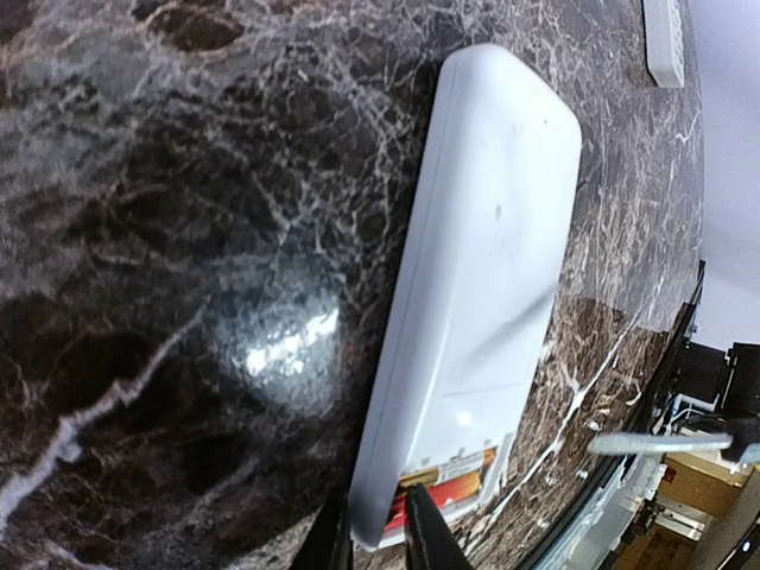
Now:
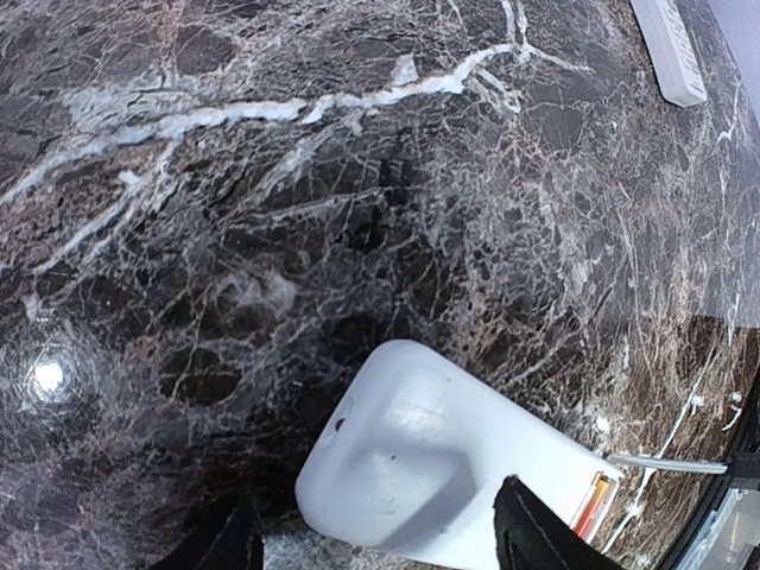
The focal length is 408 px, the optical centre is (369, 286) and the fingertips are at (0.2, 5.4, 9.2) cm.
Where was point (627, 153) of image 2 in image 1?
[615, 83]
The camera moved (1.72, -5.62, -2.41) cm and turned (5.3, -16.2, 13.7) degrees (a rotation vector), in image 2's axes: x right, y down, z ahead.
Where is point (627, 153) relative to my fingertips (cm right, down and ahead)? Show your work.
Same point in image 1: (615, 83)
Lens distortion: too large to triangulate
Estimated depth: about 15.6 cm
Right of the camera: about 11.9 cm
Down from the camera: about -6.1 cm
Offset = (right, down, depth) - fingertips = (11.9, -6.1, 15.6) - (0.2, 5.4, 9.2) = (11.7, -11.5, 6.4) cm
If I closed now, would that point be between the fingertips? no
